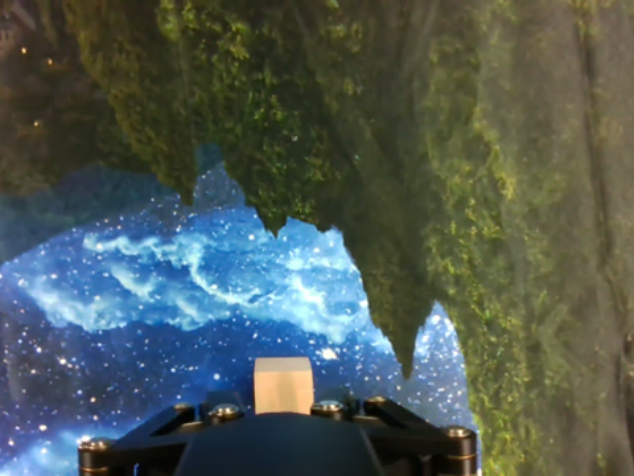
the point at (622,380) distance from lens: 34.4 centimetres
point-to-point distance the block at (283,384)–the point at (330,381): 4.1 centimetres
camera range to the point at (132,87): 31.6 centimetres
